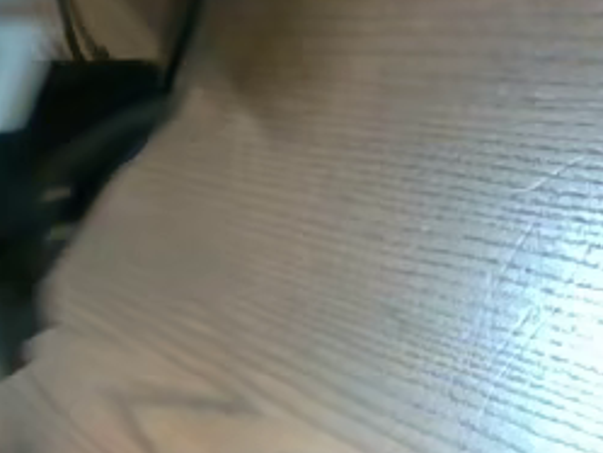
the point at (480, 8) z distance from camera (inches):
8.7
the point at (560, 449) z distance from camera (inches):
9.8
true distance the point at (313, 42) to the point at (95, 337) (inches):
8.6
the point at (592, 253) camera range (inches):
8.8
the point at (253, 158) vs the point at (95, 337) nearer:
point at (253, 158)
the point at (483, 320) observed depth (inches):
10.0
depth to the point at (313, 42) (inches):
10.3
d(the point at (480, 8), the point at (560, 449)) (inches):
5.3
